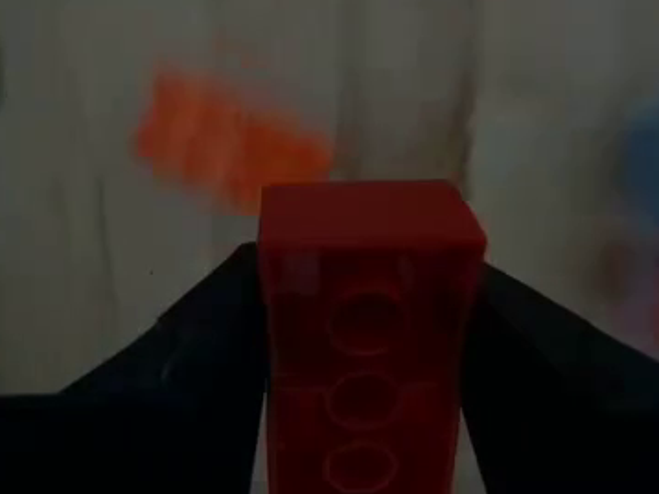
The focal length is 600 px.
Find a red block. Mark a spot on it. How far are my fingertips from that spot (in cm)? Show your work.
Where the fingertips would meet: at (362, 269), depth ~ 10.9 cm
Red block: at (369, 316), depth ~ 8.5 cm
Ahead = object depth - fingertip depth = 8.5 - 10.9 = -2.4 cm
Right of the fingertips ~ -0.1 cm
Down from the fingertips ~ 0.3 cm
Total distance = sqrt(ahead**2 + right**2 + down**2) = sqrt((-2.4)**2 + (-0.1)**2 + 0.3**2) = 2.4 cm
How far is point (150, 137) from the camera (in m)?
0.192
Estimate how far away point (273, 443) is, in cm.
9.6
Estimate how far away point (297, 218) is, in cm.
8.7
